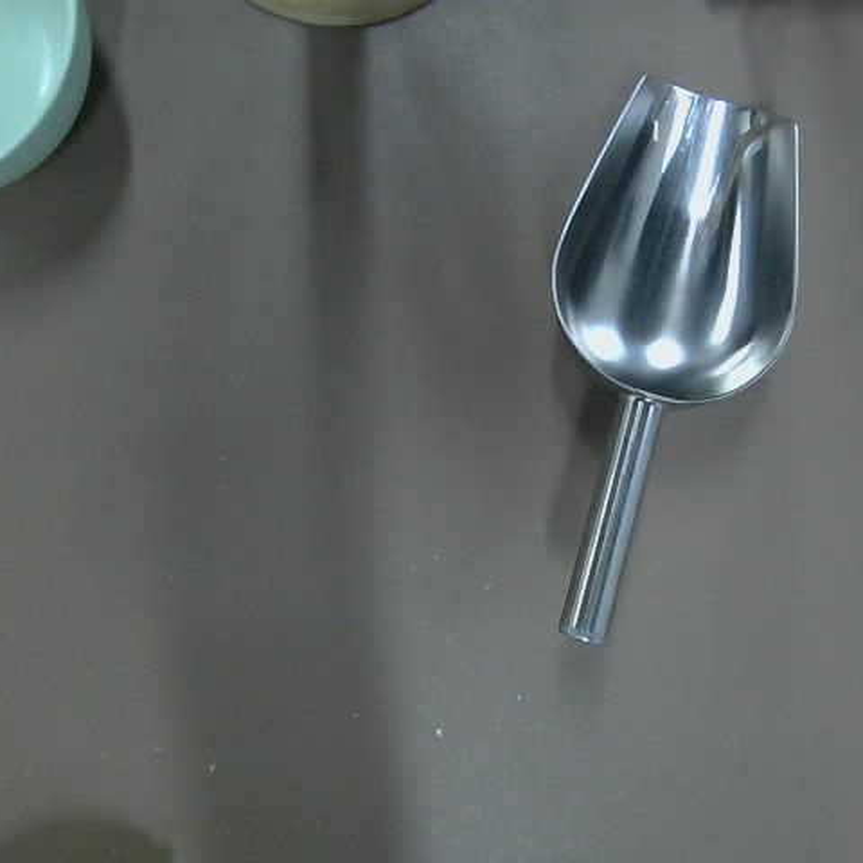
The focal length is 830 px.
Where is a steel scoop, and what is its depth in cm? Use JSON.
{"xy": [676, 290], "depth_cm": 34.7}
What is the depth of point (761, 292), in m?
0.340
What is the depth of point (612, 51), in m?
0.370
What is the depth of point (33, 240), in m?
0.358
